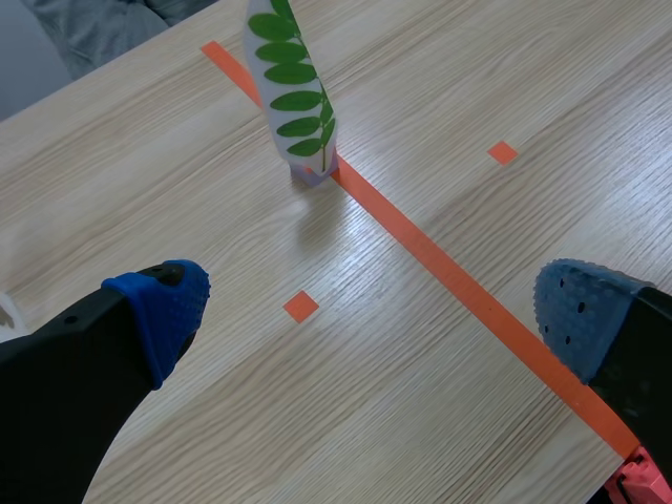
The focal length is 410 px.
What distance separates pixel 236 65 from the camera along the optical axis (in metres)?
0.436

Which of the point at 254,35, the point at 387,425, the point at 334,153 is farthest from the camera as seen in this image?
the point at 334,153

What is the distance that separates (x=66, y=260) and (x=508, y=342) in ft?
1.197

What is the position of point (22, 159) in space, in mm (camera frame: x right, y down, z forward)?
(-323, -104, 416)

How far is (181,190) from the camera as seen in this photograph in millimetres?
372

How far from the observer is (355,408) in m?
0.274

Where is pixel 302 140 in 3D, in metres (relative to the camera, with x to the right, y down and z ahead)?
(-0.027, -0.091, 0.309)

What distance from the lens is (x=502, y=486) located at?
24.5 cm

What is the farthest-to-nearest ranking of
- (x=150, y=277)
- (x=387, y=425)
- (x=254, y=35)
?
(x=387, y=425) > (x=254, y=35) > (x=150, y=277)

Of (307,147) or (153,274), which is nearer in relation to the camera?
(153,274)

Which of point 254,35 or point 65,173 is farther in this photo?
point 65,173

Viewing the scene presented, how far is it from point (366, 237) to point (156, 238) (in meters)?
0.180

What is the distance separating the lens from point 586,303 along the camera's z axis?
0.290 feet

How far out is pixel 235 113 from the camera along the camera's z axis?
40.5 cm

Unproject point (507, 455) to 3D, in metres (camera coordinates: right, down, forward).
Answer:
(0.103, 0.120, 0.252)

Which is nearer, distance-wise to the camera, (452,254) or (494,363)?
(494,363)

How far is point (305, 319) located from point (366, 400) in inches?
2.88

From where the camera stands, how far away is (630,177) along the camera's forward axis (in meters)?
0.323

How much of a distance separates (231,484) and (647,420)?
25.3 centimetres

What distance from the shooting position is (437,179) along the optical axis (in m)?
0.346

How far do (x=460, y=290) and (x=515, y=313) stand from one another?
0.132ft

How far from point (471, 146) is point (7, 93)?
870 millimetres

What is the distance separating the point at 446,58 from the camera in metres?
0.404
